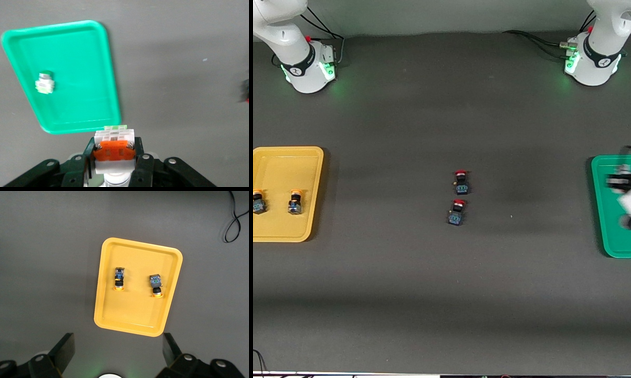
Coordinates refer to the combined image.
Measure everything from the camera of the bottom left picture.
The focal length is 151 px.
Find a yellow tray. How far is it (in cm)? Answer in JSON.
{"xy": [136, 316], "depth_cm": 57.9}
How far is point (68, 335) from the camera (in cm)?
14.2
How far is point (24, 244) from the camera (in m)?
0.531
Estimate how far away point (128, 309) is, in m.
0.573
